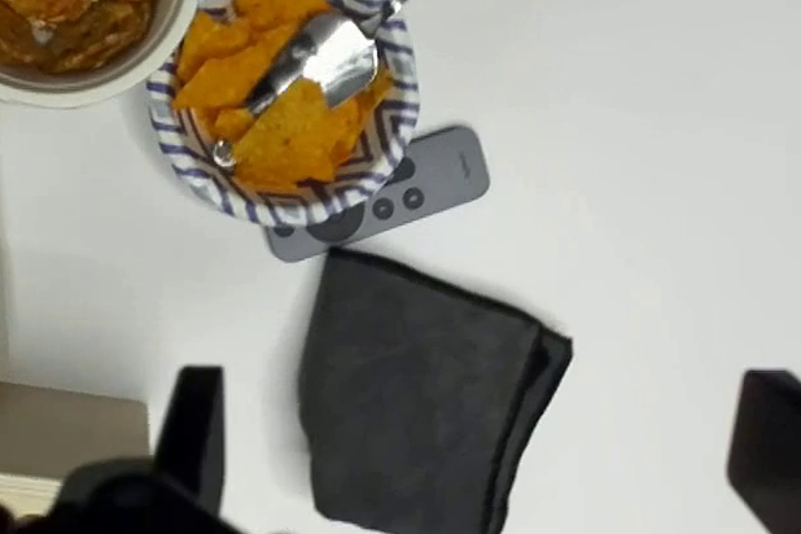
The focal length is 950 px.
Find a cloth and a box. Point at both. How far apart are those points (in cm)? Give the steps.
Cloth: pixel (425, 399), depth ≈ 57.1 cm
Box: pixel (3, 433), depth ≈ 47.2 cm
Gap across the image ≈ 22.3 cm
Depth gap = 57.1 - 47.2 = 9.9 cm
Straight-line distance = √(gap across the image² + depth gap²) = √(22.3² + 9.9²) = 24.4 cm
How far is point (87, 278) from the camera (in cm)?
55.3
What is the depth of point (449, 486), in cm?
57.9
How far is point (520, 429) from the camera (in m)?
0.600
